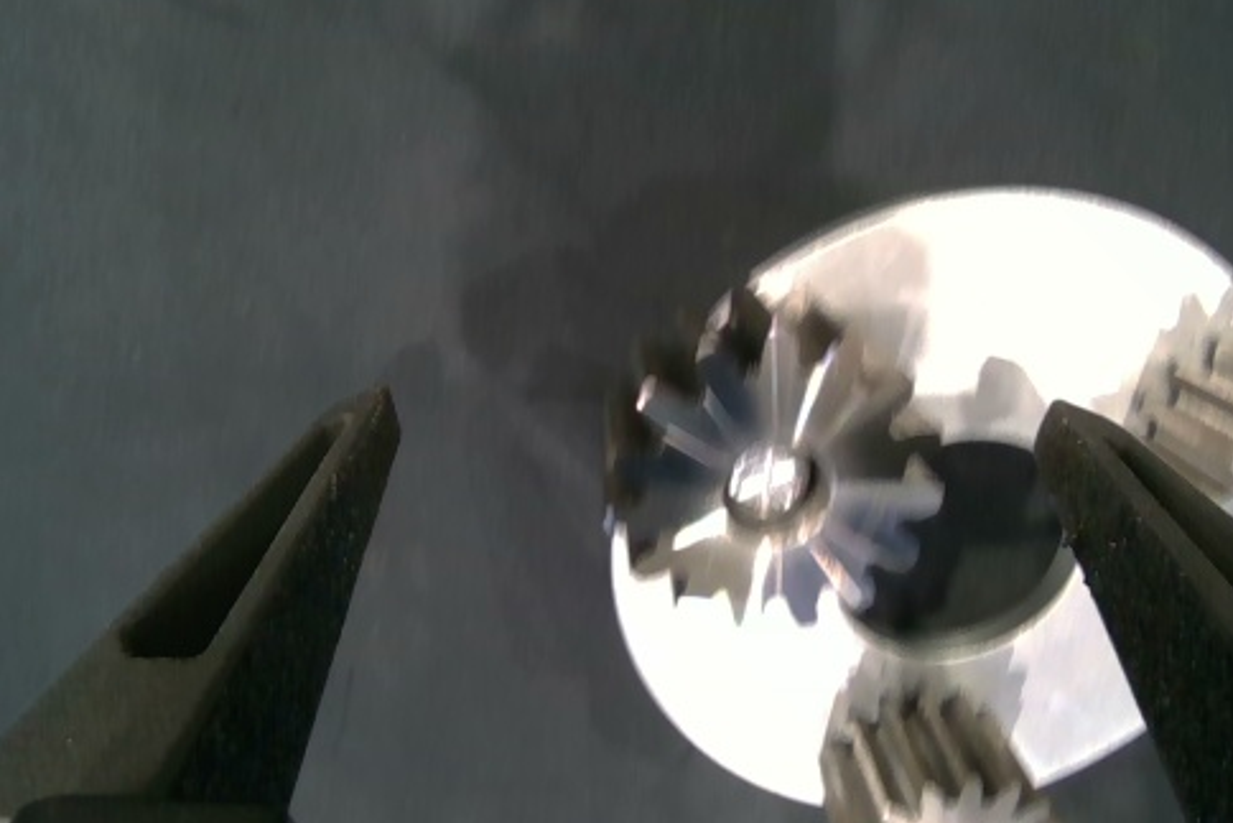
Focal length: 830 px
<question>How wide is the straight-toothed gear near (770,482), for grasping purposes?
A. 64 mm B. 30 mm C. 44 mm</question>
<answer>C</answer>
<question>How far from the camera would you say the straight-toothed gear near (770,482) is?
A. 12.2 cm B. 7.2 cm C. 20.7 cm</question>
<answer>A</answer>
